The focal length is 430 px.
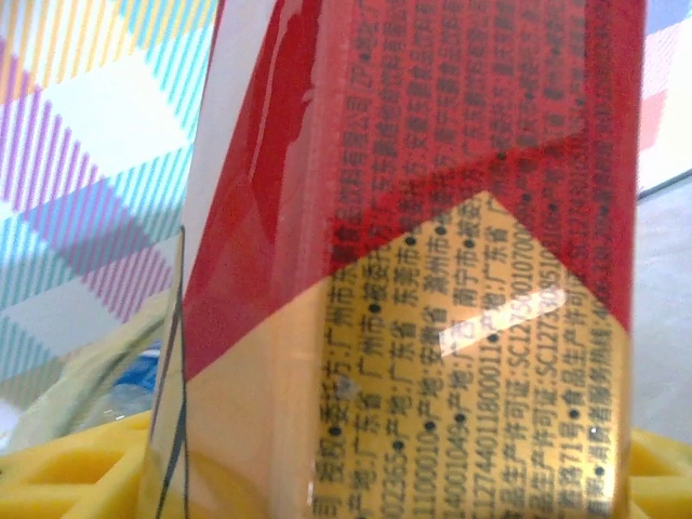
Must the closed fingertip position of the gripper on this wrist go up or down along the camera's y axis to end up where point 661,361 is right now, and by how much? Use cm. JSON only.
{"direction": "down", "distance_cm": 8.1}

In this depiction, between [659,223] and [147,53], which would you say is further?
[659,223]

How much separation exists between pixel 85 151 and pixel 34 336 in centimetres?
24.0

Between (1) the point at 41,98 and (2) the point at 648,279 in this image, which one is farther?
(2) the point at 648,279

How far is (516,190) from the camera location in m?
0.052

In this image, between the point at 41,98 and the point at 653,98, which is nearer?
the point at 41,98

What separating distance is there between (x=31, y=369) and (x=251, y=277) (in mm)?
593

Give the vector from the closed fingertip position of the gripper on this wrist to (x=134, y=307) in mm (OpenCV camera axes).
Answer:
(-245, 20, 411)

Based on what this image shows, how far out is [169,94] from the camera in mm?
384

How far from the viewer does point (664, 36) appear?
52.9cm

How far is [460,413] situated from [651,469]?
0.037 metres

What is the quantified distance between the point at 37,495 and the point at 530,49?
8.8 cm

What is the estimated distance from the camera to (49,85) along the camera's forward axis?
1.149 feet

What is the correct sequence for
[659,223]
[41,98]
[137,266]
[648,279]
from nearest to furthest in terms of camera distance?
[41,98] → [137,266] → [648,279] → [659,223]

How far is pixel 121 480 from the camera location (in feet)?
0.195

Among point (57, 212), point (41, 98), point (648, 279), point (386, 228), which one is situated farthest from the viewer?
point (648, 279)

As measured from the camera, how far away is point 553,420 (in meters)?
0.050

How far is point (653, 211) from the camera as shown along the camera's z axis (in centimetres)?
64.8

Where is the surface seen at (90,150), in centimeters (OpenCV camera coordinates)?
(-23.1, -10.2, 38.9)

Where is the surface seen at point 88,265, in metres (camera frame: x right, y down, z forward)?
(-0.271, 0.005, 0.454)

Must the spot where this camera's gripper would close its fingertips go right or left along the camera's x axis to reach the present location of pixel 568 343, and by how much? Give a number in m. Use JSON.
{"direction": "right", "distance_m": 0.027}

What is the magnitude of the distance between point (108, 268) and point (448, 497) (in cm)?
49.4

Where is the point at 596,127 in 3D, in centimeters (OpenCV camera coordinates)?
(3.3, -1.7, 5.3)

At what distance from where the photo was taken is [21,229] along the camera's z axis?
16.12 inches

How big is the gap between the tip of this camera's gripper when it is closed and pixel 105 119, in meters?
0.391

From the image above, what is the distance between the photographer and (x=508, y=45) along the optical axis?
53mm

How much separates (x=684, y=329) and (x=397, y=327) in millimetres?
614
